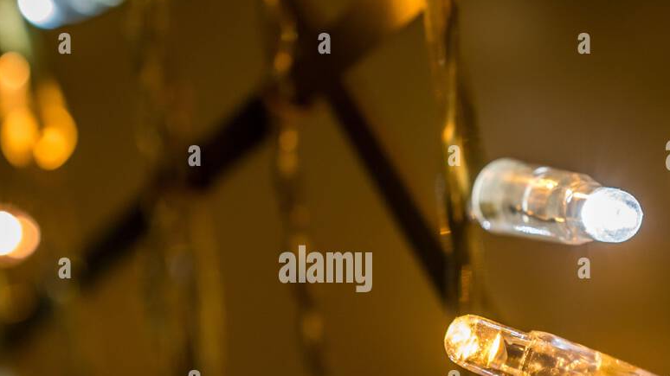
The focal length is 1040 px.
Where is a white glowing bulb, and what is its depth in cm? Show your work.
Location: (550, 206)
Opposite edges: (472, 190), (641, 219)
Span in the image = √((641 - 472)² + (219 - 190)²) = 171 px
True span ≈ 1.7 cm
Distance = focal length · true span / span in the image = 1040 · 1.7 / 171 = 10.3 cm
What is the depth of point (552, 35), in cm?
14.1
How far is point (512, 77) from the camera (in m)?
0.14
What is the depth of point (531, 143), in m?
0.14
